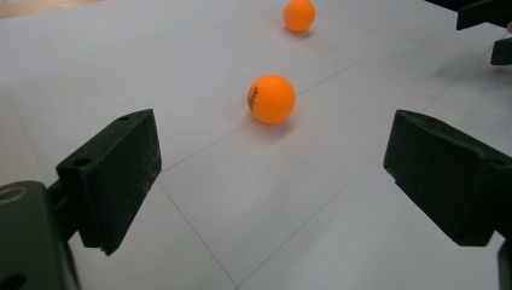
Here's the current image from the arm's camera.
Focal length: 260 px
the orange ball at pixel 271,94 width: 4 cm
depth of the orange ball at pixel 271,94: 20 cm
